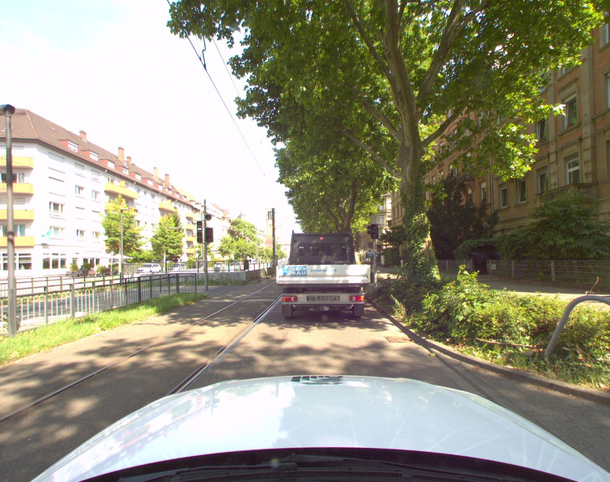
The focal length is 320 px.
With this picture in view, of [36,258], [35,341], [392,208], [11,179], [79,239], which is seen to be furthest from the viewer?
[392,208]

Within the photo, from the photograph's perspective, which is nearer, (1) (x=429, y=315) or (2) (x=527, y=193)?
(1) (x=429, y=315)

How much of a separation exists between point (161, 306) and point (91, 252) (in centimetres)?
4305

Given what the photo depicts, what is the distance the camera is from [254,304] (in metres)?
10.5

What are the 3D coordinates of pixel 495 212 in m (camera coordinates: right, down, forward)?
(14.56, -2.09, 23.83)

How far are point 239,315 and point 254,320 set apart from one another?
90cm

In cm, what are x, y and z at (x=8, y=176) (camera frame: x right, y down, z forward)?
(-593, -127, 657)

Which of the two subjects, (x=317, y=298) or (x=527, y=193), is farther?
(x=527, y=193)

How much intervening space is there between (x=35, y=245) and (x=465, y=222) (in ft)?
143

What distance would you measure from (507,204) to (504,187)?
135 centimetres

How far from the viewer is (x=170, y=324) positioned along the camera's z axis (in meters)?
7.48

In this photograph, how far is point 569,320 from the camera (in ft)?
13.0

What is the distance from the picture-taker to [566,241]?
1169cm

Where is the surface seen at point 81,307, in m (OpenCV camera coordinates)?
(-7.36, 2.21, 10.55)

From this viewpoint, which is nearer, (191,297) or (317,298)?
(317,298)

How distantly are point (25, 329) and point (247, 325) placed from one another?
435 cm

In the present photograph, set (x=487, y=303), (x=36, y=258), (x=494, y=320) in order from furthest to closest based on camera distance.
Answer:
(x=36, y=258) → (x=487, y=303) → (x=494, y=320)

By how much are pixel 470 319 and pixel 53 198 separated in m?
47.3

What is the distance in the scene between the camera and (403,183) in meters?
10.2

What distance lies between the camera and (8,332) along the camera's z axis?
690 cm

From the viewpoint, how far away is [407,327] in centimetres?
632

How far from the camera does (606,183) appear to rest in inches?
641

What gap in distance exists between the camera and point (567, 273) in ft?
42.3
